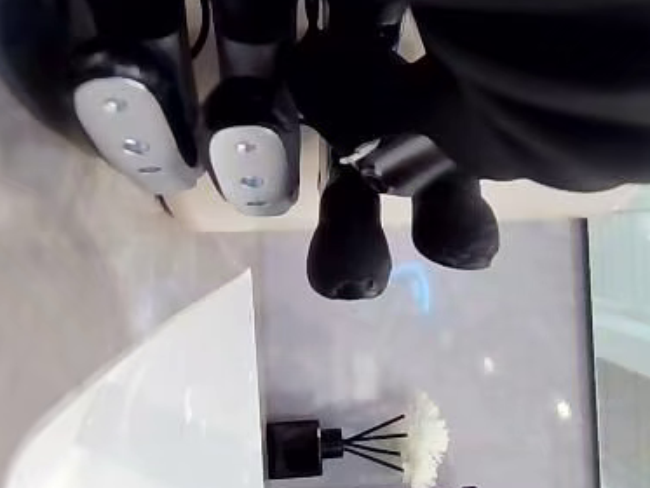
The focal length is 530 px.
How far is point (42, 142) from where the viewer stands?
93 millimetres

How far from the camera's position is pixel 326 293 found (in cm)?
10.9

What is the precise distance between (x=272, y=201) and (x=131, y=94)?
0.04 metres

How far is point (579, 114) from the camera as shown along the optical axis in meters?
0.06

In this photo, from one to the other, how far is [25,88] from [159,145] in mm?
24

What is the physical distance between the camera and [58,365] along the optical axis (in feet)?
0.34

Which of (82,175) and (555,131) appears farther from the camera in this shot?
(82,175)

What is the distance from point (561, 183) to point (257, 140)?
0.05 metres

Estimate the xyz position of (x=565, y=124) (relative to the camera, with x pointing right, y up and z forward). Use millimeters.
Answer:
(30, 15, 64)

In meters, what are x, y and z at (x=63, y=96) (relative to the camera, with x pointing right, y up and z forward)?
(-0.049, 0.028, 0.098)

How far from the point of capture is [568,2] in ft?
0.17

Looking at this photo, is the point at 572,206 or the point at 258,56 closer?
the point at 258,56

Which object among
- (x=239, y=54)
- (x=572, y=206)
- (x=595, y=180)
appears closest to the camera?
(x=595, y=180)

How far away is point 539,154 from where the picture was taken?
0.07 meters

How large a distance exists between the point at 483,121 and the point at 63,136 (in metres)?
0.08

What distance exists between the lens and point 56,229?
99mm

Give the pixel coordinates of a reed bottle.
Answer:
[302,447]

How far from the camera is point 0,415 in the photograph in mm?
84
